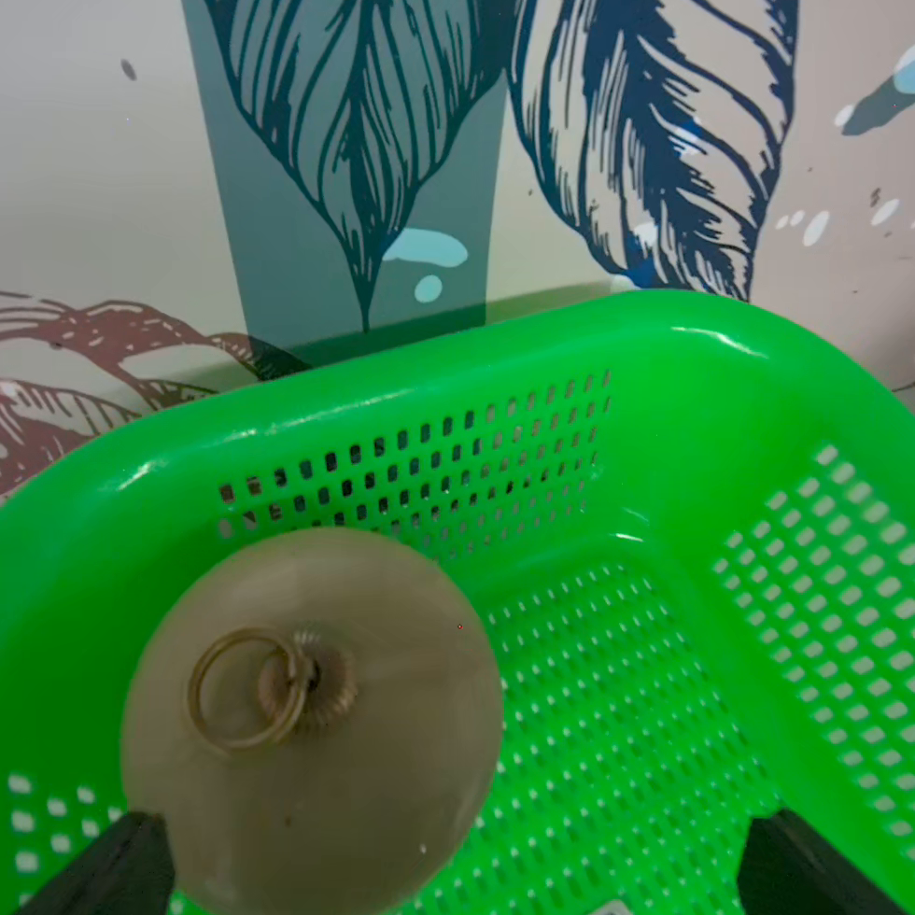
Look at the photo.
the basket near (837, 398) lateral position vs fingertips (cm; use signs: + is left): -11.8
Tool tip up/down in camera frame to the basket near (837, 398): up
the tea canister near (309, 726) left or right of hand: left
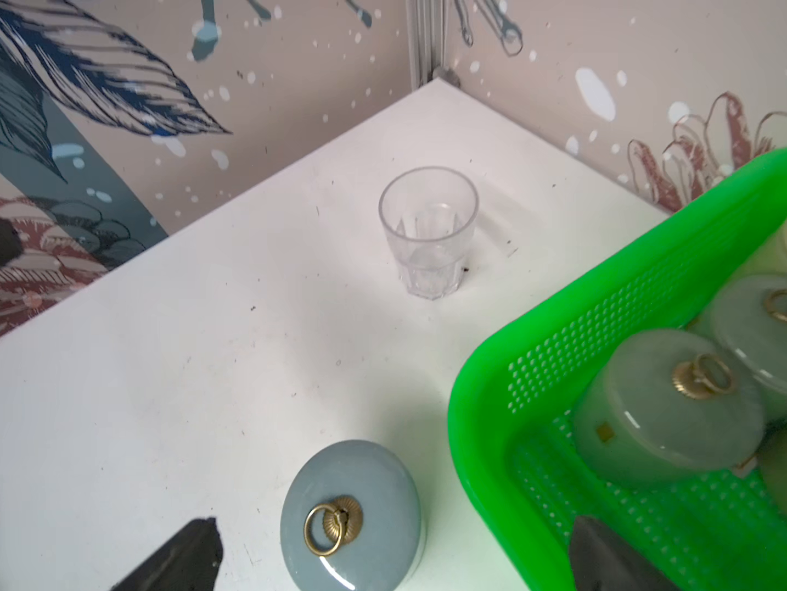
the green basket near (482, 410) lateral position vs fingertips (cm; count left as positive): -5.4
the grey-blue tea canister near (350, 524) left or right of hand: left
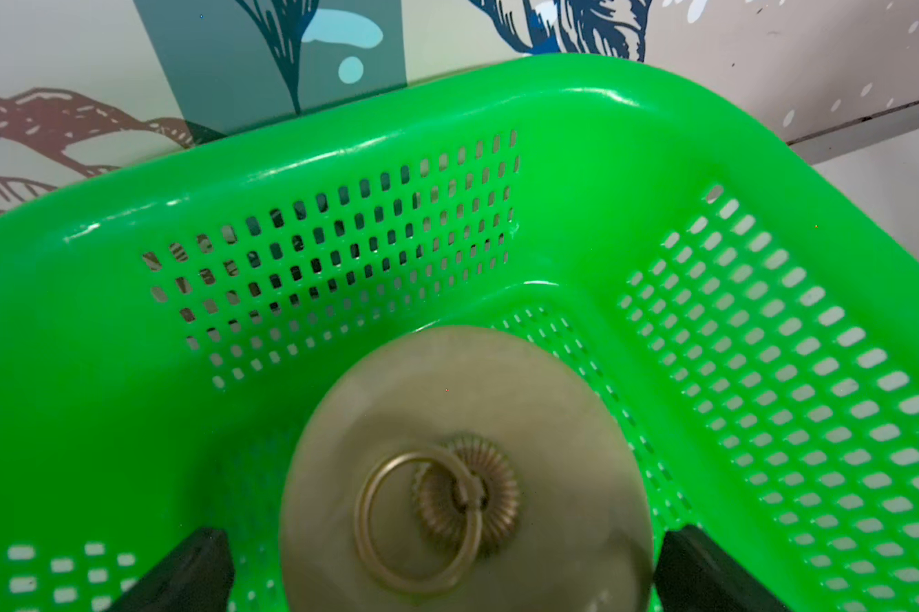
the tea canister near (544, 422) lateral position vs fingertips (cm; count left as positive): -2.2
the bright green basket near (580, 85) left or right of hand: right
